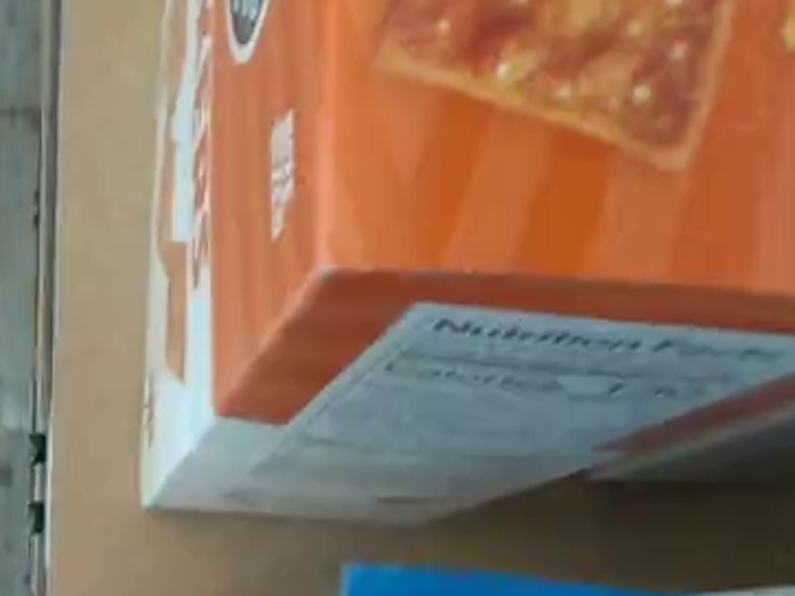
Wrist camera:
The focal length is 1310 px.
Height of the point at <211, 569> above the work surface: 0.0 cm
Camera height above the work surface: 33.1 cm
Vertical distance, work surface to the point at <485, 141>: 20.8 cm
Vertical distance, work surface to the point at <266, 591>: 0.0 cm
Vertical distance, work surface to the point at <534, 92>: 20.8 cm
